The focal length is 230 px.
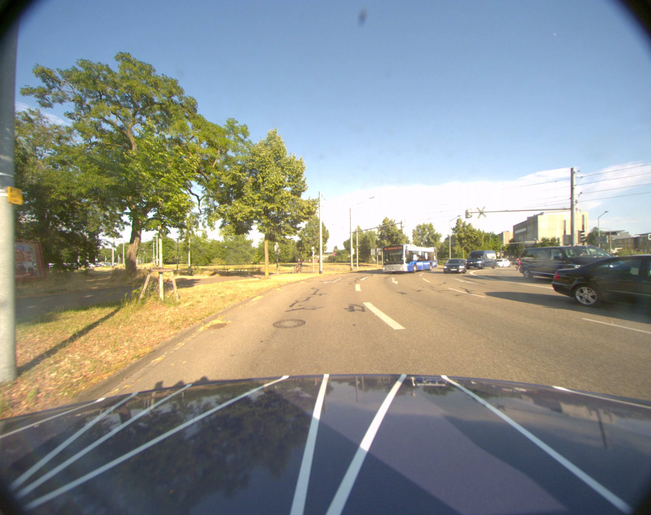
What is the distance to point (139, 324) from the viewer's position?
583cm

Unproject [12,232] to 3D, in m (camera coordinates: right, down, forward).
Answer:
(-22.95, -2.03, 16.70)

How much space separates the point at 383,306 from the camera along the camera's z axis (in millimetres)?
7972

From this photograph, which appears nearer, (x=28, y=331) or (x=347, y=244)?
(x=28, y=331)

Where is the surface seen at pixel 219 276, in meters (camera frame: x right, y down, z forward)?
(-10.57, 1.67, 22.49)

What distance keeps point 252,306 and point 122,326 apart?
145 inches

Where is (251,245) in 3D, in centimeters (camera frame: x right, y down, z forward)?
(-2074, -396, 6280)

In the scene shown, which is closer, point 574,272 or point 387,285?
point 574,272

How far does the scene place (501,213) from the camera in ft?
71.7

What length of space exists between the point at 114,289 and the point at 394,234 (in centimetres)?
3602

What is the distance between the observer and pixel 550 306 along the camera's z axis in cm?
733

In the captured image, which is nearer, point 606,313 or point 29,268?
point 606,313

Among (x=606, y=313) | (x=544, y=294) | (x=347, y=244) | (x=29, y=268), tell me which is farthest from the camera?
(x=347, y=244)

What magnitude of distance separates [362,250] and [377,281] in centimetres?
2950

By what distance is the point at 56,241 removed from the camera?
59.7ft

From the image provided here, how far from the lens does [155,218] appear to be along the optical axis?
7.02 metres

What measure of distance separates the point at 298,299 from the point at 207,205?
39.8 ft

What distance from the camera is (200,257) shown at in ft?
184

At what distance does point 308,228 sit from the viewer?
38.7 metres

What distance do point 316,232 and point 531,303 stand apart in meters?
33.8

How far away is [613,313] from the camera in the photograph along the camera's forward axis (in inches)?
248

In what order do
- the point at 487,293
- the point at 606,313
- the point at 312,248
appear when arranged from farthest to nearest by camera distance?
the point at 312,248 > the point at 487,293 > the point at 606,313

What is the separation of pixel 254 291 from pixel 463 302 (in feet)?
30.9
